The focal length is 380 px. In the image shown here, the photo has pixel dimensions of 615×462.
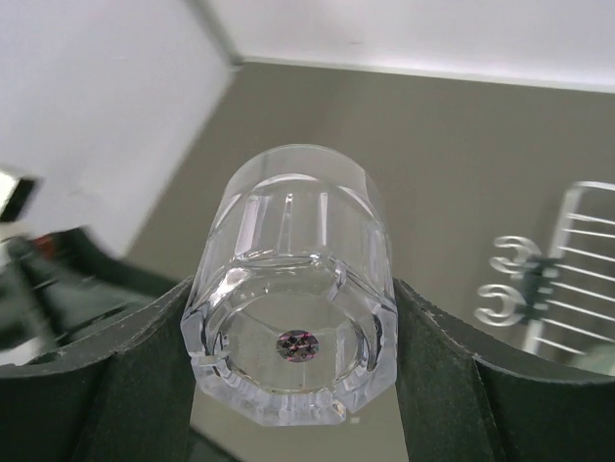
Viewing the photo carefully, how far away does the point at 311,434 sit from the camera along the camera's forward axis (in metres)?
0.513

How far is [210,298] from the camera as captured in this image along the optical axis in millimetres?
110

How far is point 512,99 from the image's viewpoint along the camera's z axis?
628mm

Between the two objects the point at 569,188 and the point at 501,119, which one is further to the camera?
the point at 501,119

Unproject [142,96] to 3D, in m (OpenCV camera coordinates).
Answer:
(-0.341, -0.277, 0.785)

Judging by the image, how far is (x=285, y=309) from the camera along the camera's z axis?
11.3cm

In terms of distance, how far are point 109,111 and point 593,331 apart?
33.71 inches

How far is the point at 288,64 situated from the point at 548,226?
2.039 ft

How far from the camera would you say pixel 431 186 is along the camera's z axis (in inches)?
23.99

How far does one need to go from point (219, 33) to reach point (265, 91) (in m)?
0.192

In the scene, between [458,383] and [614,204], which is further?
[614,204]

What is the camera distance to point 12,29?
0.579 m

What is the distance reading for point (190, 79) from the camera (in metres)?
0.873

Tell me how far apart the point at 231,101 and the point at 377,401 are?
0.692 meters

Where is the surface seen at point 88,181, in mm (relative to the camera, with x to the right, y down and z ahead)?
(-426, -96, 739)

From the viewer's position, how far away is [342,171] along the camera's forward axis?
150mm

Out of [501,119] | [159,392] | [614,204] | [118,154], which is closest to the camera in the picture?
[159,392]

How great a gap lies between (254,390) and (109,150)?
769 mm

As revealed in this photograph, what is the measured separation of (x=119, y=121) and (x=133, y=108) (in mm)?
41

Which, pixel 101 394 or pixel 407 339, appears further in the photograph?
pixel 407 339

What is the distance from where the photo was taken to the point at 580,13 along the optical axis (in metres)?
0.524

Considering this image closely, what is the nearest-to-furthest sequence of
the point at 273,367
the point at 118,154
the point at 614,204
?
the point at 273,367 < the point at 614,204 < the point at 118,154

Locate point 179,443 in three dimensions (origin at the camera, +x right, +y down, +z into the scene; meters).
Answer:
(-0.036, 0.059, 0.106)
